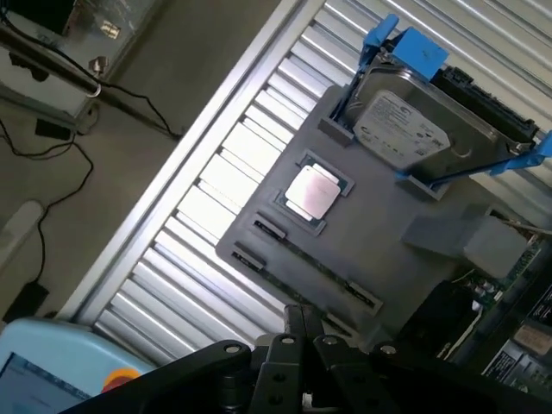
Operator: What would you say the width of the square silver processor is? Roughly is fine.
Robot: 4 centimetres
